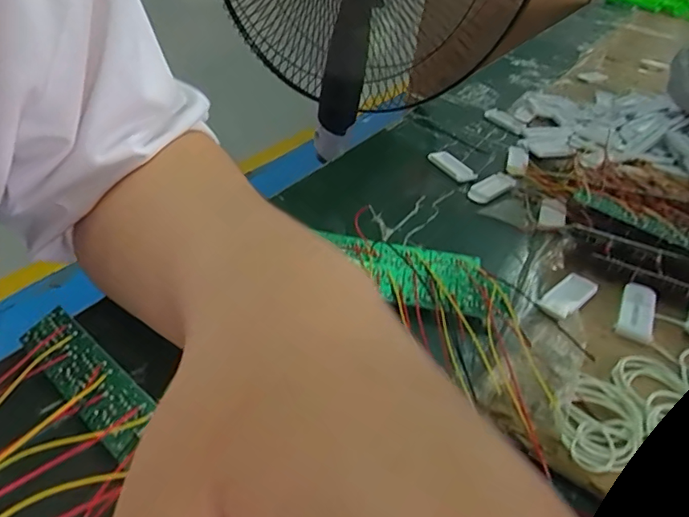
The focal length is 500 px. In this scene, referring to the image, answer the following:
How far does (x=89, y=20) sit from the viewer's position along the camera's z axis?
0.690ft

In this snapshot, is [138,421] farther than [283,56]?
No

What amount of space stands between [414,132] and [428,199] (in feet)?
0.506

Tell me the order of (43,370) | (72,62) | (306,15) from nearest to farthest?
1. (72,62)
2. (43,370)
3. (306,15)

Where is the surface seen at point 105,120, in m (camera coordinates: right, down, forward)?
(-0.109, -0.063, 0.231)

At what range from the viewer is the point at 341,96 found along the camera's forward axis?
2.461ft

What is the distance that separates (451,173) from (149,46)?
1.033 ft

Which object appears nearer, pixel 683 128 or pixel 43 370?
pixel 43 370

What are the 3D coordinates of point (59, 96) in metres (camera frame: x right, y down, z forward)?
(-0.120, -0.068, 0.212)

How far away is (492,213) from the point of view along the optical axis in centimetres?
44.5

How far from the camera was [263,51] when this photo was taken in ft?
2.234

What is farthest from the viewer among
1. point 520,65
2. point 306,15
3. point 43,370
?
point 520,65

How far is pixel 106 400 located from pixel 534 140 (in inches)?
19.95

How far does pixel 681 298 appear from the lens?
1.167ft

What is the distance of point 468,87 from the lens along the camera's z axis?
71.6 centimetres

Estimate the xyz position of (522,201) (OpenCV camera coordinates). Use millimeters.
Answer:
(165, -53, 468)

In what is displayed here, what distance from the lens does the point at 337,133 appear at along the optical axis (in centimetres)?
81.0

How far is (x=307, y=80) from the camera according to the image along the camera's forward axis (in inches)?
25.60

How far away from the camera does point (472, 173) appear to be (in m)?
0.487

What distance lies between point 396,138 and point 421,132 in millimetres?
41

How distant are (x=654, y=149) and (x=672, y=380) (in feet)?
1.212

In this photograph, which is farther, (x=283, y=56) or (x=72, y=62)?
(x=283, y=56)

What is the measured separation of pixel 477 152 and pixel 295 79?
0.277 m
